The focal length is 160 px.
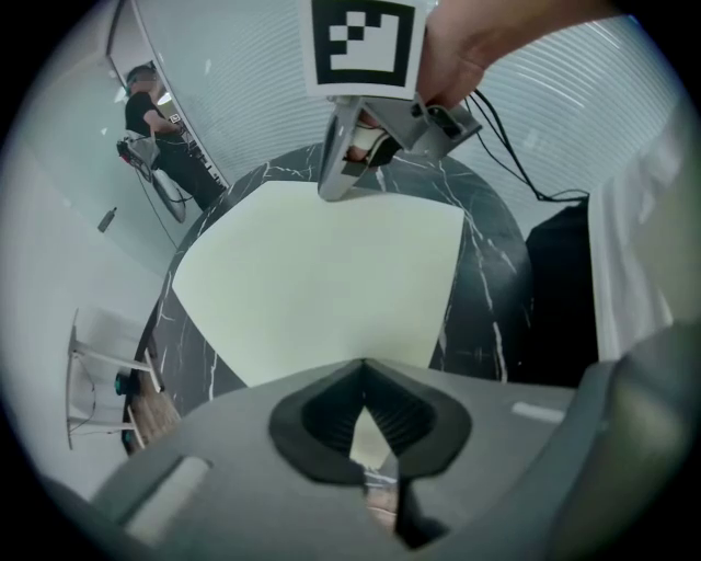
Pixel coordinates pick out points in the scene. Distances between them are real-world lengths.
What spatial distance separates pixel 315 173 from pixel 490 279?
41.2cm

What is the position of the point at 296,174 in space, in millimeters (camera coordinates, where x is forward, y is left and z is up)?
(371, 158, 270)

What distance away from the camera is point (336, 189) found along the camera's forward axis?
0.16 metres

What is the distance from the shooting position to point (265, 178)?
401mm

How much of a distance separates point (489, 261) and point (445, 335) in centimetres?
12.5

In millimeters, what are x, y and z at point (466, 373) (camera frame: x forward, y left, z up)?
(137, -111, -96)

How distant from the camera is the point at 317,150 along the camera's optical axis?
43.7cm

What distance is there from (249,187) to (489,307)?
1.967 feet

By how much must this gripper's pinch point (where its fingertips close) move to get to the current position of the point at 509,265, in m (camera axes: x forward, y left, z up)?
(0.072, -0.204, 0.072)

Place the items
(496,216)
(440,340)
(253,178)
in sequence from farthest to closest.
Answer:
(253,178), (496,216), (440,340)

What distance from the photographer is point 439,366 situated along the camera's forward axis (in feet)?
0.48

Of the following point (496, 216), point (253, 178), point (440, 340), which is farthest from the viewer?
point (253, 178)

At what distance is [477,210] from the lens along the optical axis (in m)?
0.23

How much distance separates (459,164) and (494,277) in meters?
0.31

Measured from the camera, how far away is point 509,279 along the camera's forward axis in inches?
6.80

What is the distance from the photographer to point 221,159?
0.70 metres

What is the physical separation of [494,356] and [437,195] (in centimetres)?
26.6

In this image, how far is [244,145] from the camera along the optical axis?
1.948 feet

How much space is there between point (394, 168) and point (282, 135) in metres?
0.57

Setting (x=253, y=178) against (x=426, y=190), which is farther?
(x=253, y=178)

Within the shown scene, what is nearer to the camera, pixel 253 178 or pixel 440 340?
pixel 440 340

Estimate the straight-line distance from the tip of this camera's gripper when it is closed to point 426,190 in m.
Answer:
0.30

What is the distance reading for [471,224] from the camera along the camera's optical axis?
0.22 m

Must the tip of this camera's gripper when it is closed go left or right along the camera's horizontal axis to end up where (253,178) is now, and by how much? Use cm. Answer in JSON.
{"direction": "left", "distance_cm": 33.5}

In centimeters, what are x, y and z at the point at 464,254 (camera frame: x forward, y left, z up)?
(20.0, -14.6, 3.3)
